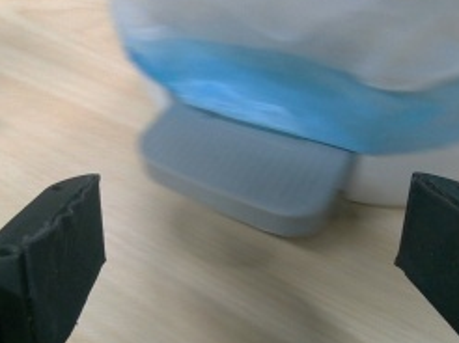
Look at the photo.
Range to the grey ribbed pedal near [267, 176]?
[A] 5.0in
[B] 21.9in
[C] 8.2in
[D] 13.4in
[A]
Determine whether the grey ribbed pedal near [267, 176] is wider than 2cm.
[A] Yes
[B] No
[A]
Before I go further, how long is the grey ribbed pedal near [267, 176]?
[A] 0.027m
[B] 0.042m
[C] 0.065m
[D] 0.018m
[C]
